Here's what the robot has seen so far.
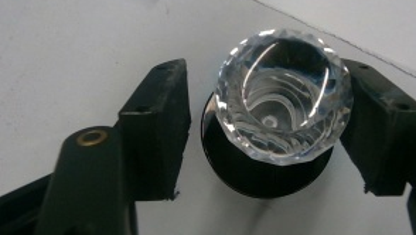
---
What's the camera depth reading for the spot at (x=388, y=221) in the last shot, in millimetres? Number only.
127
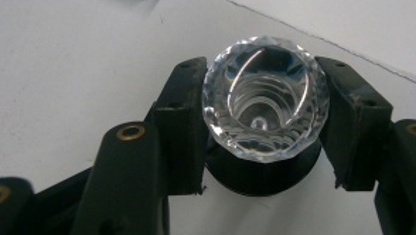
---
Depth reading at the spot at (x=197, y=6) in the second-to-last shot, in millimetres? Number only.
158
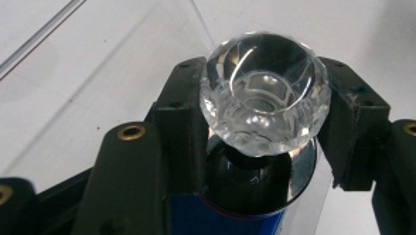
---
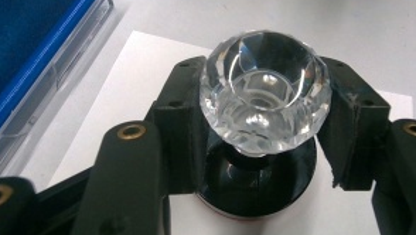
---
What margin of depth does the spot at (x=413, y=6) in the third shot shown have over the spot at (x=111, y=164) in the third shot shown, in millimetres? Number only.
174
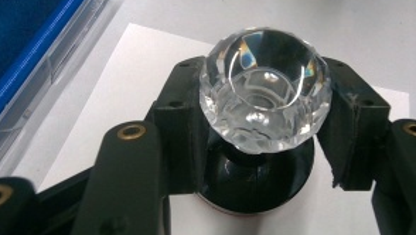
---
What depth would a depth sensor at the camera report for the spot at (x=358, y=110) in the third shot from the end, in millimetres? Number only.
69
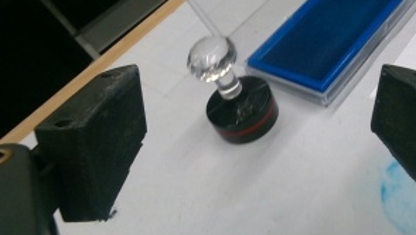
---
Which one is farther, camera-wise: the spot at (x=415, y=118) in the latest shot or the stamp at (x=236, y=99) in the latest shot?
stamp at (x=236, y=99) in the latest shot
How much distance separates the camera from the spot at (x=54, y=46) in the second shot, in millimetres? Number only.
170
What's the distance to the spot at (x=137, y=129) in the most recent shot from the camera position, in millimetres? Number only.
102
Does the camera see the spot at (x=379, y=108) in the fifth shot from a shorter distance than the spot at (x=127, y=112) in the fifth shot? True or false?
true
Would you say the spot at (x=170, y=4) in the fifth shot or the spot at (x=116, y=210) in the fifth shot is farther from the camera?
spot at (x=170, y=4) in the fifth shot
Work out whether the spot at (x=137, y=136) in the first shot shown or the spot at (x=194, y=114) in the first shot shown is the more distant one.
spot at (x=194, y=114) in the first shot shown
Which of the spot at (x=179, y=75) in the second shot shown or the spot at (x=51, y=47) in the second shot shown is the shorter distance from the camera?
spot at (x=179, y=75) in the second shot shown
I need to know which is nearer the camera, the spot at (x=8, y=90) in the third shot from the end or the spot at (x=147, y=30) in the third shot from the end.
spot at (x=8, y=90) in the third shot from the end
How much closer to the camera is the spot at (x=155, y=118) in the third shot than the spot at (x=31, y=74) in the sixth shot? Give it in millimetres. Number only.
1551
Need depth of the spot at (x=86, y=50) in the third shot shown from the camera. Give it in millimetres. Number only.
239
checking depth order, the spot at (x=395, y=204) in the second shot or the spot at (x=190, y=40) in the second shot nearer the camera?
spot at (x=395, y=204) in the second shot
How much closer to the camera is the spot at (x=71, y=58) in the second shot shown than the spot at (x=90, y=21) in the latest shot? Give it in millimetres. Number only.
1494
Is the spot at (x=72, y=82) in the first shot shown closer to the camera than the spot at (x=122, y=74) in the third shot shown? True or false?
true
